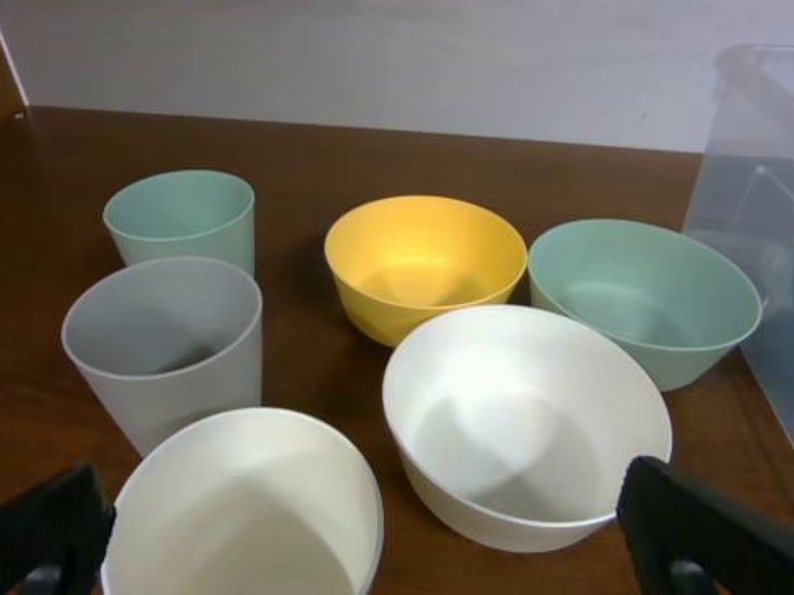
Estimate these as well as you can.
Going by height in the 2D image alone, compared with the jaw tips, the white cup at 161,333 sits higher.
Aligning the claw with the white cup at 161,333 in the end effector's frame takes 10.1 cm to the left and 5.7 cm down.
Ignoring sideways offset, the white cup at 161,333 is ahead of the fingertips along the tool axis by 15.4 cm.
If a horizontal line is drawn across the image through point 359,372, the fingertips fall below it.
